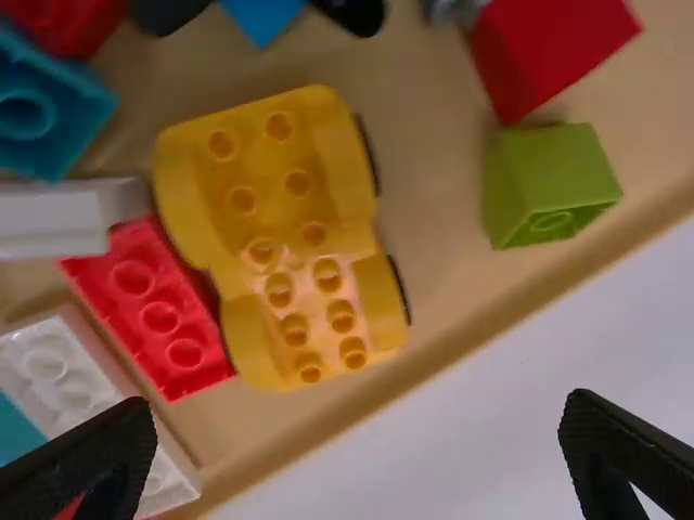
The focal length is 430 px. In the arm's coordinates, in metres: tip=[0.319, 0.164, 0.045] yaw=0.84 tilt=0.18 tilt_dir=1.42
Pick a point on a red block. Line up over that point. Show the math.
Red block: pixel (542, 49)
Where the gripper would land: (337, 322)
Offset right in the image ≈ 0.057 m
Offset up in the image ≈ 0.080 m
Image right, in the arm's axes = (cos(yaw), sin(yaw)) = (cos(0.84), sin(0.84)) = (0.667, 0.745)
Image up, in the arm's axes = (-sin(yaw), cos(yaw)) = (-0.745, 0.667)
Move = offset right * image right + offset up * image up = 0.057 * (0.667, 0.745) + 0.080 * (-0.745, 0.667) = (-0.022, 0.096) m
Target = tip + move = (0.319, 0.164) + (-0.022, 0.096) = (0.297, 0.260) m
Length of the move = sqrt((-0.022)^2 + 0.096^2) = 0.098 m
Lined up before the move (within 0.02 m)? 0.098 >= 0.02, so no
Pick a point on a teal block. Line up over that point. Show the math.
Teal block: pixel (49, 108)
Where the gripper would land: (337, 322)
Offset right in the image ≈ -0.072 m
Offset up in the image ≈ 0.065 m
Image right, in the arm's axes = (cos(yaw), sin(yaw)) = (cos(0.84), sin(0.84)) = (0.667, 0.745)
Image up, in the arm's axes = (-sin(yaw), cos(yaw)) = (-0.745, 0.667)
Move = offset right * image right + offset up * image up = -0.072 * (0.667, 0.745) + 0.065 * (-0.745, 0.667) = (-0.096, -0.010) m
Target = tip + move = (0.319, 0.164) + (-0.096, -0.010) = (0.223, 0.154) m
Length of the move = sqrt((-0.096)^2 + (-0.010)^2) = 0.097 m
Lined up before the move (within 0.02 m)? 0.097 >= 0.02, so no
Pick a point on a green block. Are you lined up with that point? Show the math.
Green block: pixel (548, 184)
Where the gripper would land: (337, 322)
Offset right in the image ≈ 0.067 m
Offset up in the image ≈ 0.042 m
Image right, in the arm's axes = (cos(yaw), sin(yaw)) = (cos(0.84), sin(0.84)) = (0.667, 0.745)
Image up, in the arm's axes = (-sin(yaw), cos(yaw)) = (-0.745, 0.667)
Move = offset right * image right + offset up * image up = 0.067 * (0.667, 0.745) + 0.042 * (-0.745, 0.667) = (0.013, 0.078) m
Target = tip + move = (0.319, 0.164) + (0.013, 0.078) = (0.332, 0.242) m
Length of the move = sqrt(0.013^2 + 0.078^2) = 0.079 m
Lined up (within 0.02 m)? 0.079 >= 0.02, so no
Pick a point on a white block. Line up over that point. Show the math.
White block: pixel (81, 379)
Where the gripper would land: (337, 322)
Offset right in the image ≈ -0.088 m
Offset up in the image ≈ -0.023 m
Image right, in the arm's axes = (cos(yaw), sin(yaw)) = (cos(0.84), sin(0.84)) = (0.667, 0.745)
Image up, in the arm's axes = (-sin(yaw), cos(yaw)) = (-0.745, 0.667)
Move = offset right * image right + offset up * image up = -0.088 * (0.667, 0.745) + (-0.023) * (-0.745, 0.667) = (-0.042, -0.081) m
Target = tip + move = (0.319, 0.164) + (-0.042, -0.081) = (0.277, 0.083) m
Length of the move = sqrt((-0.042)^2 + (-0.081)^2) = 0.091 m
Lined up before the move (within 0.02 m)? 0.091 >= 0.02, so no
